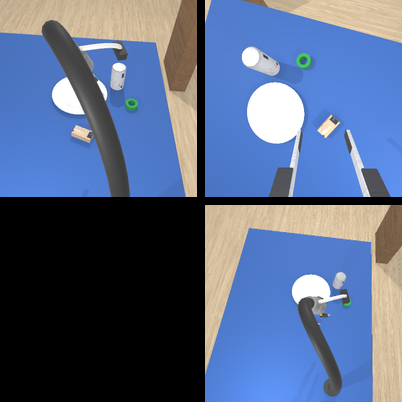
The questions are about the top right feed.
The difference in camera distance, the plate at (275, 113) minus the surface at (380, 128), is 10.6 centimetres.
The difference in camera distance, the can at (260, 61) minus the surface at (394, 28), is -59.8 centimetres.
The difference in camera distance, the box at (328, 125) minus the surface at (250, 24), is -10.5 centimetres.
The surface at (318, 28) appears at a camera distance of 37.8 centimetres.
